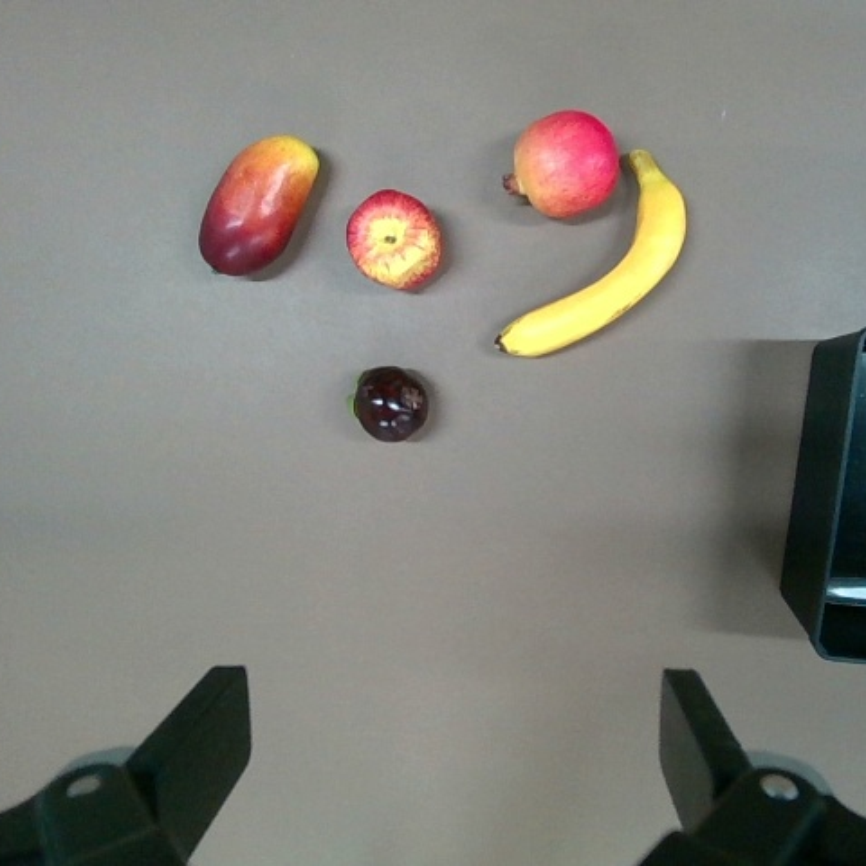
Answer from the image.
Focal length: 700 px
[INFO] horizontal and vertical fingertip correction for the banana at (554, 325) (cm; count right and up as positive): (5.4, 11.8)
[INFO] the apple at (394, 233) sideways distance from gripper (cm; positive means right): -6.7
[INFO] the apple at (394, 233) forward distance from tips along the gripper's pointing direction (cm): 37.1
